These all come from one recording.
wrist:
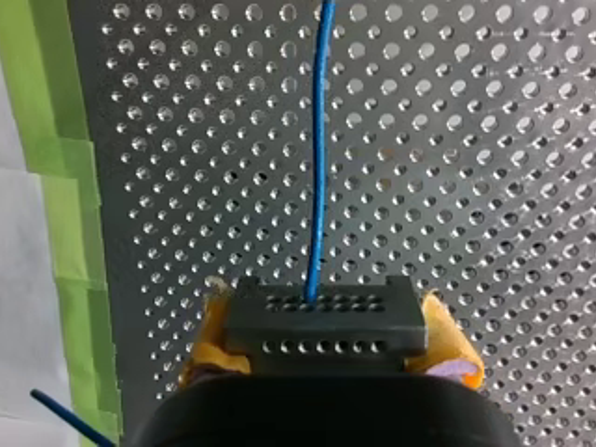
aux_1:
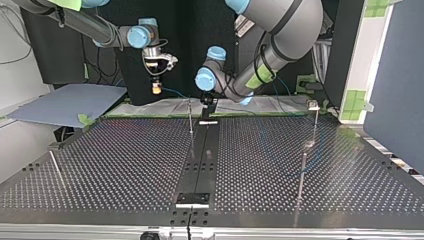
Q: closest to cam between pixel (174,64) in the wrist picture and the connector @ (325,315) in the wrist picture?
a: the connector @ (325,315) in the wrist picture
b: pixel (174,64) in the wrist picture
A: a
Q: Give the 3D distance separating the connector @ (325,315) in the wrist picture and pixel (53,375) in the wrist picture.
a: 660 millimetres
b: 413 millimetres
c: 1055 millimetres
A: b
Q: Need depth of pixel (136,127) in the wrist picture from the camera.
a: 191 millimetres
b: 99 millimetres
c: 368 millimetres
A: c
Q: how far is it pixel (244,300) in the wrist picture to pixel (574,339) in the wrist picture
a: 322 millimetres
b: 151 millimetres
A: a
